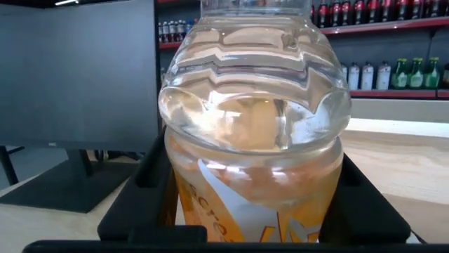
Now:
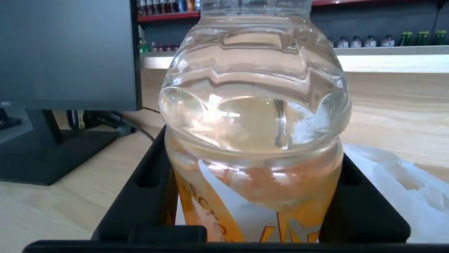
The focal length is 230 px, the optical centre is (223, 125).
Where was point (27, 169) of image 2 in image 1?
[66, 198]
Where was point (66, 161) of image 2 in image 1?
[98, 191]
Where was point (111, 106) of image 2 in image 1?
[137, 147]
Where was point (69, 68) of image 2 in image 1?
[104, 117]
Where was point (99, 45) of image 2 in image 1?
[130, 100]
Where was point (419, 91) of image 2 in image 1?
[388, 136]
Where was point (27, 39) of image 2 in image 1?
[73, 94]
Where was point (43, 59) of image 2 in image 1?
[84, 109]
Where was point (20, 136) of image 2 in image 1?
[55, 167]
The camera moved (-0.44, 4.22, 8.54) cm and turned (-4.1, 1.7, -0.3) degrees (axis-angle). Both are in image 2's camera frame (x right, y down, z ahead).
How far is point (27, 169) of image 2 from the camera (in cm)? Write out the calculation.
Match in image 1: (66, 198)
Lens distortion: small
Without the rotation = (66, 198) rotated by (4.1, -1.7, 0.3) degrees = (59, 181)
Parallax in x = 59 - 27 = 32 px
Pixels from centre = 59 - 223 = -164 px
Depth = (focal length × move right - pixels from centre × move ahead) / parallax = (230 × (-0.44) - (-164) × 8.54) / 32 = (-101.2 - (-1400.56)) / 32 = 1299.36 / 32 = 40.6 cm
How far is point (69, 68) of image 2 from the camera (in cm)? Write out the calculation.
Match in image 1: (104, 117)
Lens distortion: small
Without the rotation = (104, 117) rotated by (4.1, -1.7, 0.3) degrees = (95, 100)
Parallax in y = 100 - 68 = 32 px
Pixels from centre = 100 - 125 = -25 px
Depth = (focal length × move down - pixels from centre × move ahead) / parallax = (230 × 4.22 - (-25) × 8.54) / 32 = (970.6 - (-213.5)) / 32 = 1184.1 / 32 = 37.0 cm
